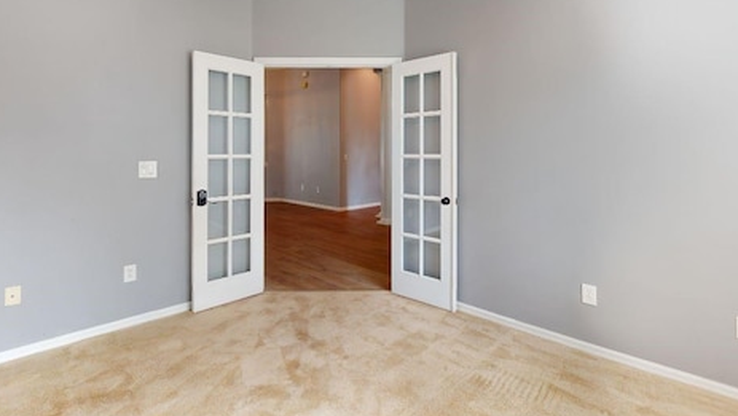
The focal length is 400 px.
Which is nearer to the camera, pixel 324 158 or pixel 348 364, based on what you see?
pixel 348 364

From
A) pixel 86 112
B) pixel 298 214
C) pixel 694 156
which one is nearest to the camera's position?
pixel 694 156

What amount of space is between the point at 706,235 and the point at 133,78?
12.5 feet

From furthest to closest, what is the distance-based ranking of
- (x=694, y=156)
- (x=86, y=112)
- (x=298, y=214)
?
(x=298, y=214), (x=86, y=112), (x=694, y=156)

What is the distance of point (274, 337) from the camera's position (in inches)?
112

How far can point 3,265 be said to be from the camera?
2.41 meters

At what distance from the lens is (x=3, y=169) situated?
2.37m

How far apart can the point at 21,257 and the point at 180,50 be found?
1.83 metres

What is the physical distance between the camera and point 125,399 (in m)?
2.10

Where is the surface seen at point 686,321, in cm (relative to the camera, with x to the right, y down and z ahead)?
(178, 63, 230)

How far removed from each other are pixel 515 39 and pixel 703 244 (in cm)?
174

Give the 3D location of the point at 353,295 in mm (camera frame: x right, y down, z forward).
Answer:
(-149, 788, 3648)

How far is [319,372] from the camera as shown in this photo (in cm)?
239

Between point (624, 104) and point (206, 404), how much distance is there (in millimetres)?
2889

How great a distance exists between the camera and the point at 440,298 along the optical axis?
11.1ft

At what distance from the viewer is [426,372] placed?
2.40 m

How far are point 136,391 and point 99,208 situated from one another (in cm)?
133

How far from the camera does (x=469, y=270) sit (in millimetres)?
3288

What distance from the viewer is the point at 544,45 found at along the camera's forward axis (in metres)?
2.70

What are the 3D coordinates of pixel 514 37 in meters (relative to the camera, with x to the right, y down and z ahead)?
(1.06, -1.25, 2.84)

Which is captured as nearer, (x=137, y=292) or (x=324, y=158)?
(x=137, y=292)

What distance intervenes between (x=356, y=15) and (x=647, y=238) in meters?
2.86

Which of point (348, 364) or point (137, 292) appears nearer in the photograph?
point (348, 364)
